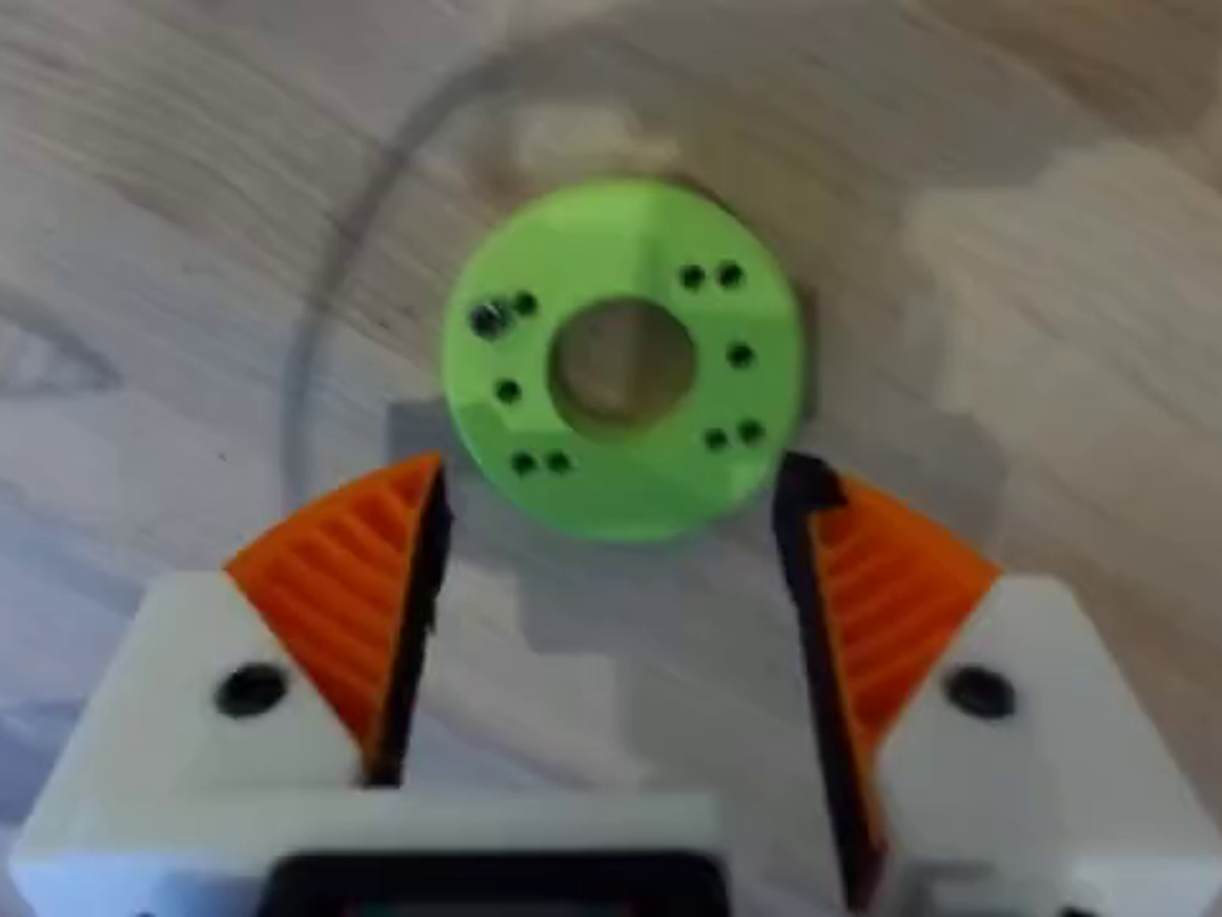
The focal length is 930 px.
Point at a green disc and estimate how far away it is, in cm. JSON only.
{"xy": [614, 240], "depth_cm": 21.3}
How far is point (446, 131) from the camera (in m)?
0.226
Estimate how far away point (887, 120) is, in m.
0.220
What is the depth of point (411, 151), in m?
0.227
